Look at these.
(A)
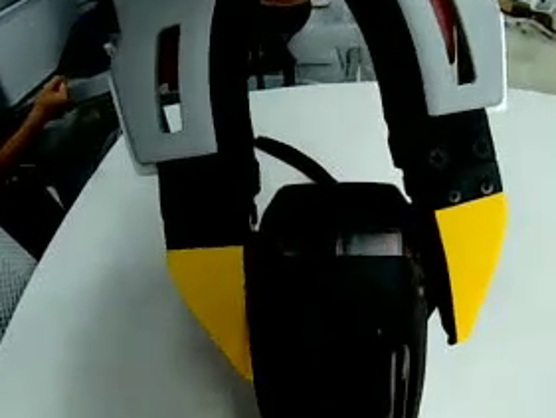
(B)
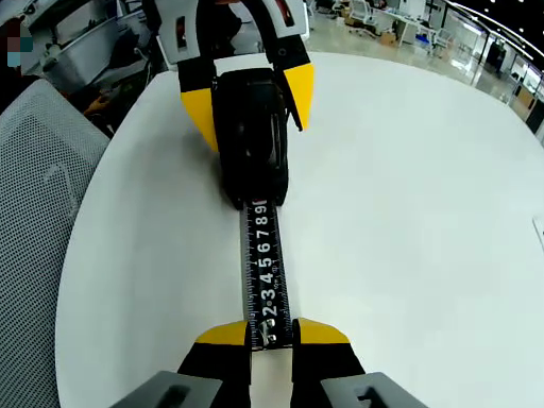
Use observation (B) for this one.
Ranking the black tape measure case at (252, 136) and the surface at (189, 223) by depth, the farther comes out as the surface at (189, 223).
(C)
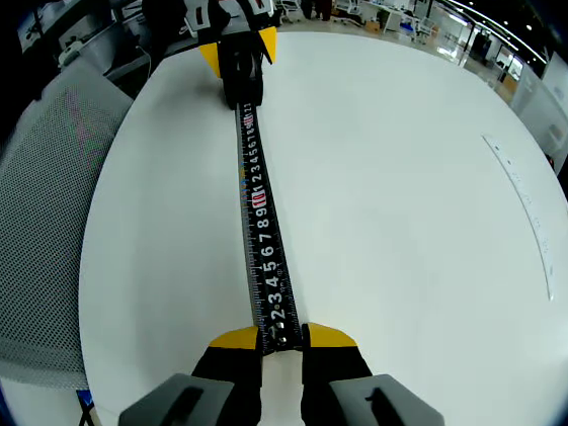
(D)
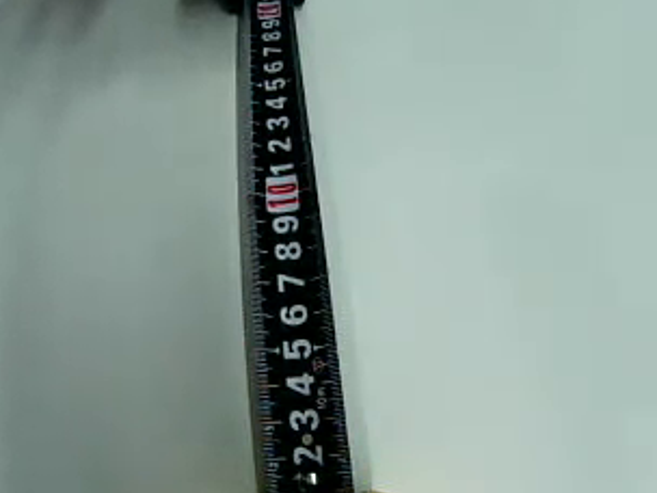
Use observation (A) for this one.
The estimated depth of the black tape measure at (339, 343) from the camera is 9.6 cm.
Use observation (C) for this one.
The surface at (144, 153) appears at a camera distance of 20.7 cm.
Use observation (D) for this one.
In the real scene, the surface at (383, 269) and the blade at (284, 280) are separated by 4.3 cm, point to point.
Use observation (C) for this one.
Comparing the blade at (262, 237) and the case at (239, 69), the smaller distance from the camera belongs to the blade.
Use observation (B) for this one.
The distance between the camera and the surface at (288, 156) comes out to 20.6 cm.
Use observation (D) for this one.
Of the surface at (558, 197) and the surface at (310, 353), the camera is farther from the surface at (558, 197).
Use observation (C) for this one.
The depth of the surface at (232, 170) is 18.7 cm.
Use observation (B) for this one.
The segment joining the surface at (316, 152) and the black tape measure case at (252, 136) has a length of 8.5 cm.
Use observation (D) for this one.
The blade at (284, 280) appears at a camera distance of 12.8 cm.
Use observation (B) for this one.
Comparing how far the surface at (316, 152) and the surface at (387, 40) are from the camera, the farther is the surface at (387, 40).
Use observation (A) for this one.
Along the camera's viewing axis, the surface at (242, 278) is 11.5 cm out.
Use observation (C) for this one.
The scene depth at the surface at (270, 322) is 10.5 cm.
